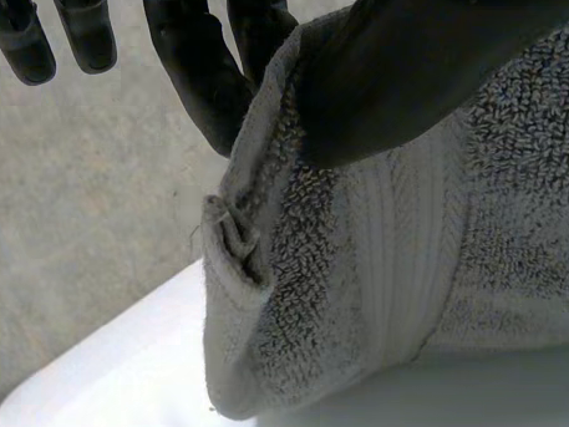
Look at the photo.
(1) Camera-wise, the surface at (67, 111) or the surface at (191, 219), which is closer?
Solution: the surface at (67, 111)
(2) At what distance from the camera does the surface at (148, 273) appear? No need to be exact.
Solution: 68 centimeters
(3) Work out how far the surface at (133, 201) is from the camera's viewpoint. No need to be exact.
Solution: 66 centimeters
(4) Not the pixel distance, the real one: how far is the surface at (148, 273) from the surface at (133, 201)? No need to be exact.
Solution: 10 centimeters
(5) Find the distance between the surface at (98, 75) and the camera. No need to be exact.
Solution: 62 centimeters
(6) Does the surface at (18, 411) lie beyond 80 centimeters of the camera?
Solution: no
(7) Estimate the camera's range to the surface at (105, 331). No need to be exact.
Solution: 63 centimeters
